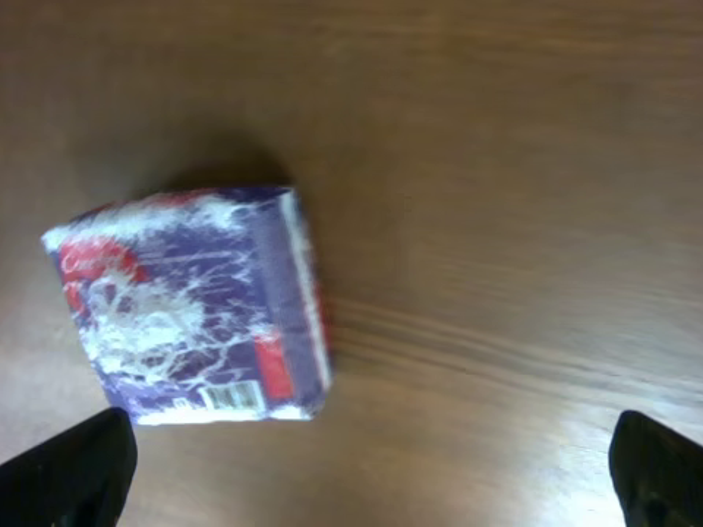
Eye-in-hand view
* **the purple packet at (185, 265) along-axis offset from the gripper tips:** 13.2 cm
* **hand lateral shift for the purple packet at (185, 265):** 8.7 cm left
